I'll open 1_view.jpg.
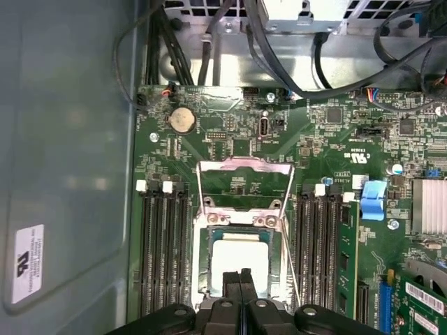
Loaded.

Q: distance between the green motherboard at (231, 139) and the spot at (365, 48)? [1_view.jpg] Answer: about 14.3 centimeters
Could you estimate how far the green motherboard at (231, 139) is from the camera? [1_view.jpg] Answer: about 22.6 centimeters
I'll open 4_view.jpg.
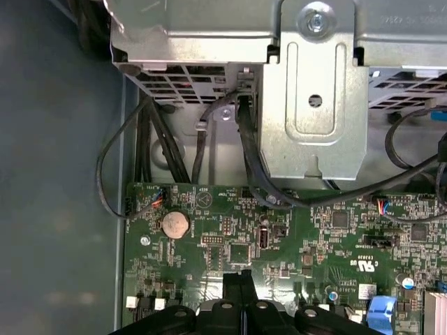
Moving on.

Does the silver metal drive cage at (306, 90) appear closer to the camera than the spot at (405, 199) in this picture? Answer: yes
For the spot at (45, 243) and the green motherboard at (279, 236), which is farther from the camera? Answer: the green motherboard at (279, 236)
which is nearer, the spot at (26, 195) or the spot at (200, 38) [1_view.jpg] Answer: the spot at (26, 195)
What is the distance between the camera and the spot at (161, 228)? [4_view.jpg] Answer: about 20.3 centimeters
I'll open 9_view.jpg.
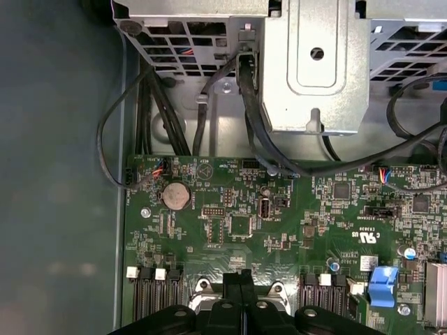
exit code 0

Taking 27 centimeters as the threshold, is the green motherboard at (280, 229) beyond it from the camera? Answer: no
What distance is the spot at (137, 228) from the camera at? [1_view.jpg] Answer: about 22.6 centimeters
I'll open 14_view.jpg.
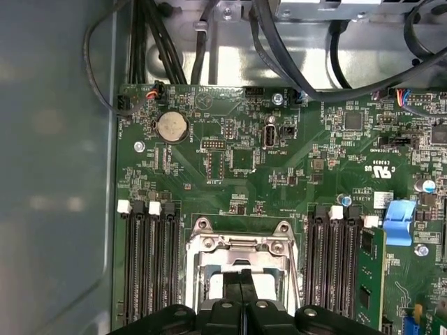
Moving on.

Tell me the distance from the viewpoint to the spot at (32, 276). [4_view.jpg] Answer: about 12.0 centimeters
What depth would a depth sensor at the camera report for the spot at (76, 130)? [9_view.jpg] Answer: about 15.0 centimeters
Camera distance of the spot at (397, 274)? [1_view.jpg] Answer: about 20.2 centimeters
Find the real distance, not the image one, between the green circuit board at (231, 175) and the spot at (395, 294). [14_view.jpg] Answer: about 13.8 centimeters
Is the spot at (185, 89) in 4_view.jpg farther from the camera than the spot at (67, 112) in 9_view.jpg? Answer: yes
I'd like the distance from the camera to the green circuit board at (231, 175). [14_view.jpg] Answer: about 19.1 centimeters
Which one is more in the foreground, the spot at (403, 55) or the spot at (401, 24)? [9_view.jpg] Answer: the spot at (401, 24)
